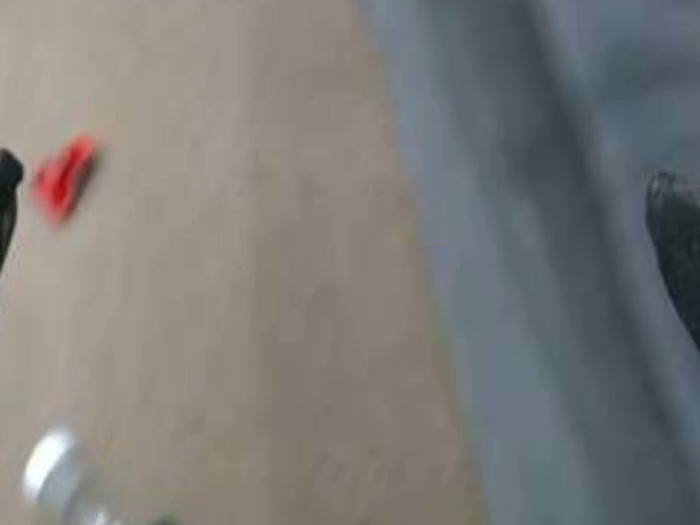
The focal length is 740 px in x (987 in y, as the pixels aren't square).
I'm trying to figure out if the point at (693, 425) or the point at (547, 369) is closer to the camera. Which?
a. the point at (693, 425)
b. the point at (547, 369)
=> a. the point at (693, 425)
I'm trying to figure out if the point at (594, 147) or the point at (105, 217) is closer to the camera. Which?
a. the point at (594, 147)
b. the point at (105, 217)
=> a. the point at (594, 147)
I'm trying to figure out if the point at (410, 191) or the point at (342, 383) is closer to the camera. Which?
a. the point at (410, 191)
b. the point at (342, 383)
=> b. the point at (342, 383)
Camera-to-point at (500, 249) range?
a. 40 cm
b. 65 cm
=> a. 40 cm
